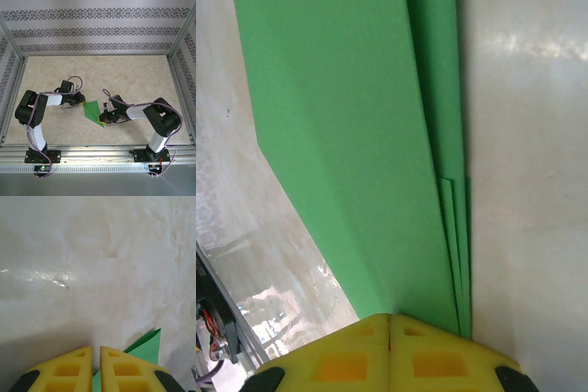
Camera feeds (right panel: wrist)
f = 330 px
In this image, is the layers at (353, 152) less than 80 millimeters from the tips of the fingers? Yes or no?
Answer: Yes
